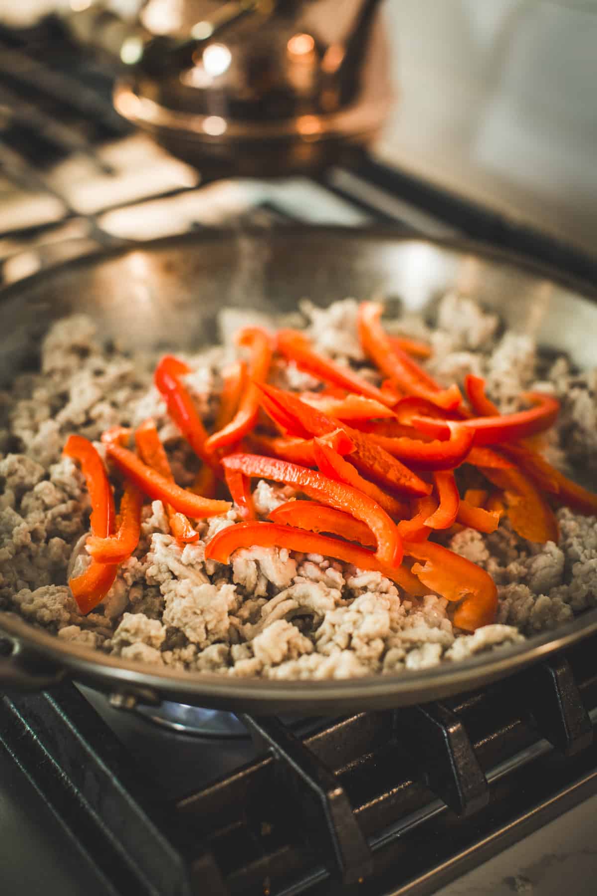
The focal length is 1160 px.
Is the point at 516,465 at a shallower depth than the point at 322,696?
no
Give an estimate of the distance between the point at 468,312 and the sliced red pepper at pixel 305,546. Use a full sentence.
distance from the point at 468,312 to the sliced red pepper at pixel 305,546 is roughly 20.1 cm
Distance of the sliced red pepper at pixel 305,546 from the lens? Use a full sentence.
Looking through the camera, the sliced red pepper at pixel 305,546 is about 46.0 cm away.
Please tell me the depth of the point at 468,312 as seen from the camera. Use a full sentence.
The z-distance from the camera to the point at 468,312 is 60.5 cm.
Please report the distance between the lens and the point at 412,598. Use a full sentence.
Along the camera's viewing axis, the point at 412,598 is 46.8 cm out.
